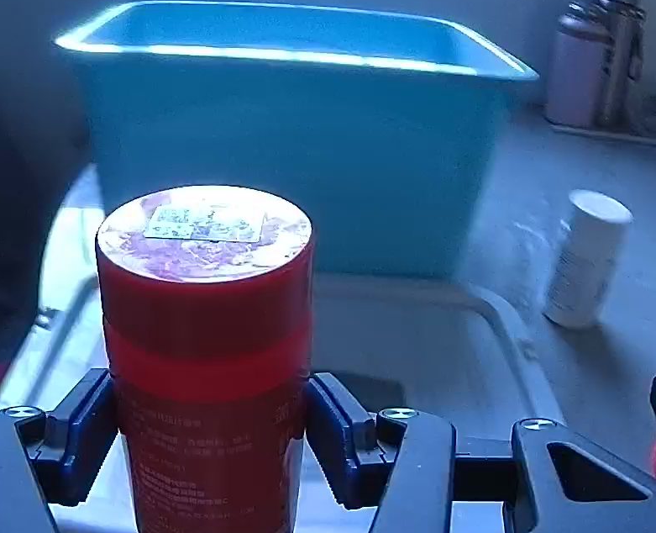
Q1. What's the camera's distance to the small white capped pill bottle? Measure in metres. Roughly is fine. Return JSON.
A1. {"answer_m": 0.44}

Q2. 1 meter — is the open turquoise plastic tub at (294, 149) closer than that to the camera? Return JSON.
A2. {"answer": true}

Q3. need distance pixel (20, 86) to pixel (37, 130)
Measure in metres. Roughly is fine. Return JSON.
A3. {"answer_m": 0.09}

